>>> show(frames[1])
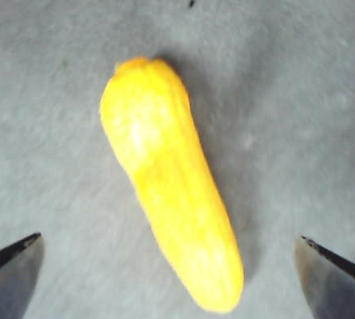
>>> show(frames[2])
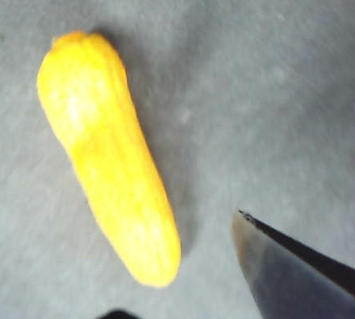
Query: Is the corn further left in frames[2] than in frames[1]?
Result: yes
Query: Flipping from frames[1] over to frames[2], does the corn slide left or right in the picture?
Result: left
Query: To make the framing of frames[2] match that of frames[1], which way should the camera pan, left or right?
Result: left
